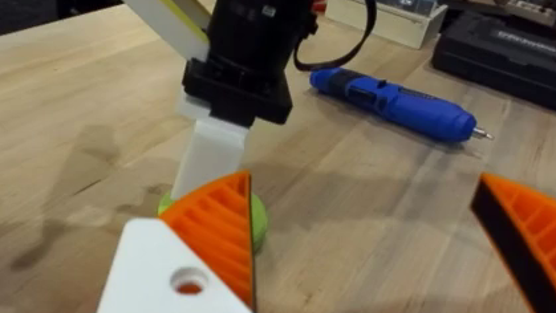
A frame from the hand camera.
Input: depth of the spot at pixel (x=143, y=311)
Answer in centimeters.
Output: 9.7 cm.
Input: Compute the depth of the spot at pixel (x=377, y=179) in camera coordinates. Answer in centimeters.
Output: 50.1 cm.
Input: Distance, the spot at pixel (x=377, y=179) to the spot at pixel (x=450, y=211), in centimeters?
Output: 7.5 cm.
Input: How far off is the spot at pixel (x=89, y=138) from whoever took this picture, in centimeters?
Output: 47.3 cm.
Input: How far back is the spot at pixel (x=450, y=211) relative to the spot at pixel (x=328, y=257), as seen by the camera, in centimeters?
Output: 8.2 cm.
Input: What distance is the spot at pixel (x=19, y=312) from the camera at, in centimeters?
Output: 30.7 cm.
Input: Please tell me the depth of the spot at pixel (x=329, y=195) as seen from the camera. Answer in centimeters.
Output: 46.6 cm.
